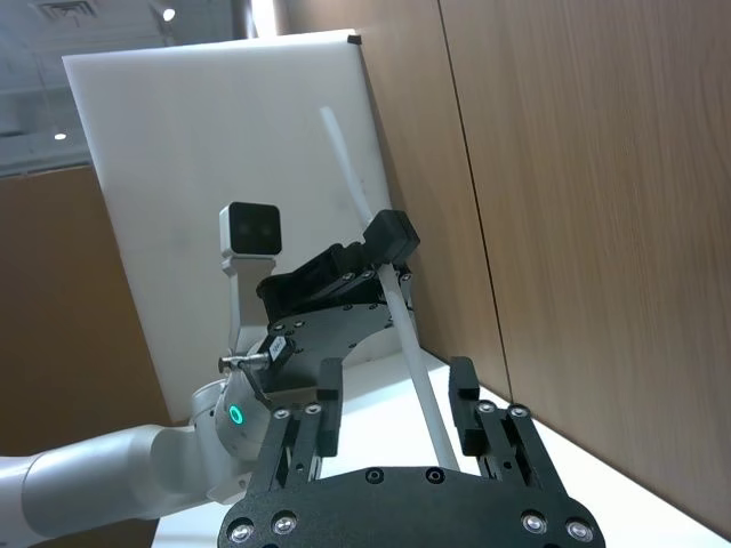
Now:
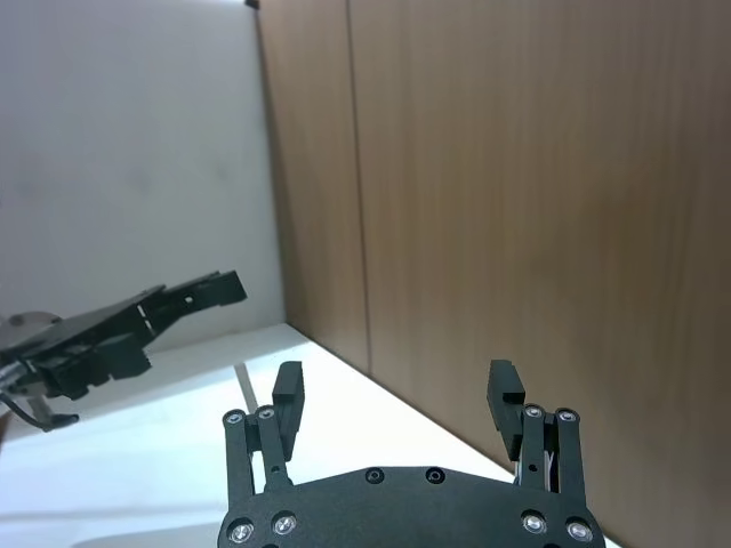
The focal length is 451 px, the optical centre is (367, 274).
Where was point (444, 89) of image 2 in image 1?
[557, 74]
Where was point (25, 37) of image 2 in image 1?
[172, 115]
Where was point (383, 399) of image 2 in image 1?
hidden
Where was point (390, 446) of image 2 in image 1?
hidden
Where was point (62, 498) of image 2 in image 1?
[217, 525]
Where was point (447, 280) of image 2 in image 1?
[587, 291]
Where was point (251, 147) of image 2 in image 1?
[368, 176]
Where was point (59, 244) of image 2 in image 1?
[210, 289]
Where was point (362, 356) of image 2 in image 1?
[502, 381]
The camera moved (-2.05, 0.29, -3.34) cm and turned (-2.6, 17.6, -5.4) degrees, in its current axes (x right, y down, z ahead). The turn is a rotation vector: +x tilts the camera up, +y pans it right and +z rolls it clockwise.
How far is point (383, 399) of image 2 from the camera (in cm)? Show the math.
Same point in image 1: hidden, so can't triangulate
Depth by eye ≈ 67.8 cm
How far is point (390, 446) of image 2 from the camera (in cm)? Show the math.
Same point in image 1: hidden, so can't triangulate
Depth by eye ≈ 55.9 cm
